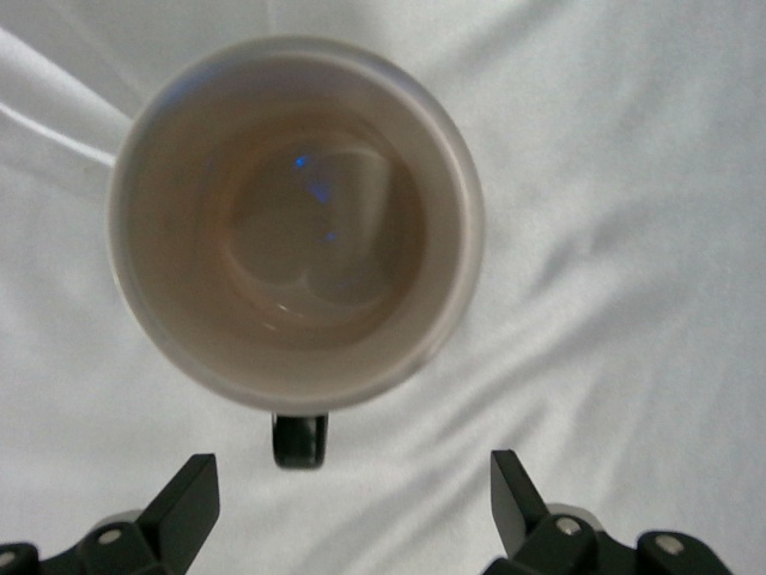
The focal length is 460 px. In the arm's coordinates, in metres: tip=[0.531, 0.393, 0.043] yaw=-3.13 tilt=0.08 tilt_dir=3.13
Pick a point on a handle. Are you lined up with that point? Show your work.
Handle: pixel (299, 442)
Going straight down, the gripper lands at: (352, 408)
Offset right in the image ≈ -0.019 m
Offset up in the image ≈ 0.008 m (measured parallel to the ground, though from here the point appears below the landing spot)
Image right, in the arm's axes = (cos(yaw), sin(yaw)) = (cos(-3.13), sin(-3.13)) = (-1.000, -0.012)
Image up, in the arm's axes = (-sin(yaw), cos(yaw)) = (0.012, -1.000)
Move = offset right * image right + offset up * image up = -0.019 * (-1.000, -0.012) + 0.008 * (0.012, -1.000) = (0.019, -0.008) m
New position = tip + move = (0.531, 0.393) + (0.019, -0.008) = (0.550, 0.385) m
Distance to move = sqrt(0.019^2 + (-0.008)^2) = 0.021 m
Lined up (within 0.02 m)? 0.021 >= 0.02, so no
